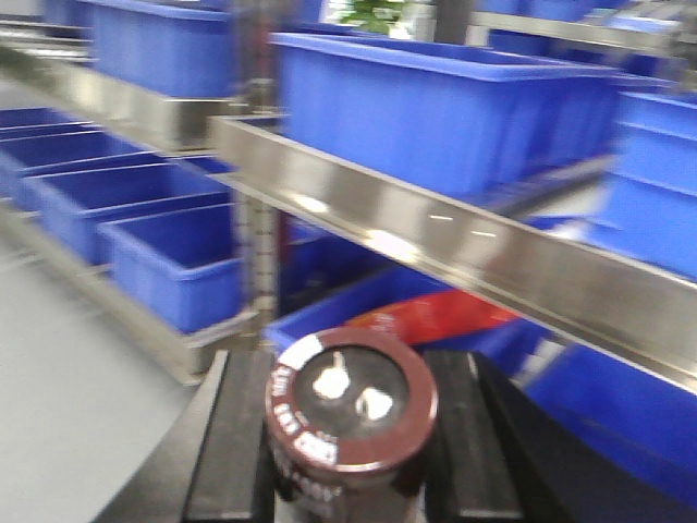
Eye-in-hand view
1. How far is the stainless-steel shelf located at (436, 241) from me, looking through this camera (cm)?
66.2 cm
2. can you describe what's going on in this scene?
a dark gripper is holding something with a round, dark red top in front of metal shelving. the shelves hold lots of blue plastic bins, and one of the lower bins has something shiny and red in it. the floor on the left is plain grey.
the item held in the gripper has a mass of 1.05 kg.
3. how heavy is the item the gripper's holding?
the item in the gripper has a mass of 1.05 kg.
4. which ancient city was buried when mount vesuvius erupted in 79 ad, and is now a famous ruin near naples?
that was pompeii, which was buried in ash and pumice.
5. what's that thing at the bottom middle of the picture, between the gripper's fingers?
an item with a round maroon top
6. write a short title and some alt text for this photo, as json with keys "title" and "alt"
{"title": "gripper by the storage racks", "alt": "a dark gripper holds an item with a round maroon top in front of metal racks filled with blue plastic bins"}
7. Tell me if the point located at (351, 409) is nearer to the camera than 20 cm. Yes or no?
yes
